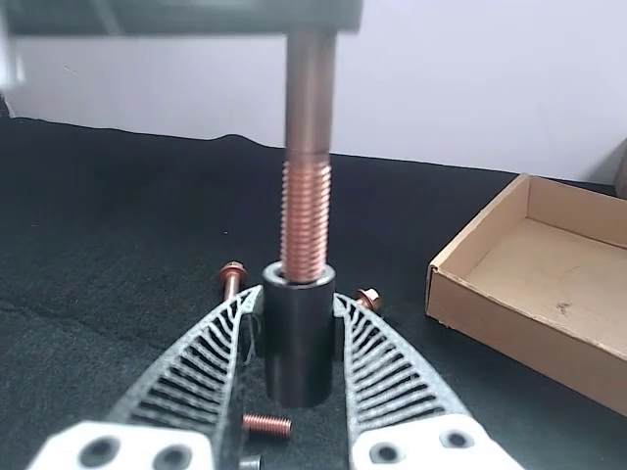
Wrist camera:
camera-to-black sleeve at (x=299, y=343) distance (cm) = 11.7
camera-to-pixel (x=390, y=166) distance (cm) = 47.1
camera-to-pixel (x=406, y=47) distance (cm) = 41.7
